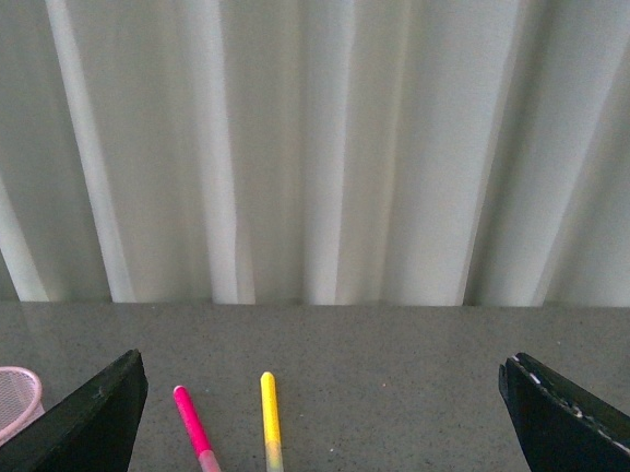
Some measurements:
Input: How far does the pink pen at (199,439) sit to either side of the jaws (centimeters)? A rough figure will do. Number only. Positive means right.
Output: -9
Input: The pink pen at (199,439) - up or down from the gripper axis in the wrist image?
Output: down
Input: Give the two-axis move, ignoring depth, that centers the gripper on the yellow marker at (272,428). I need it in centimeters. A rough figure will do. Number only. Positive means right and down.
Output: -2, 28
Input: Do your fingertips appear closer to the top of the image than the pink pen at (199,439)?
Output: yes
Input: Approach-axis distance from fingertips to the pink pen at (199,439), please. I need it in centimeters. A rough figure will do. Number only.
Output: 20
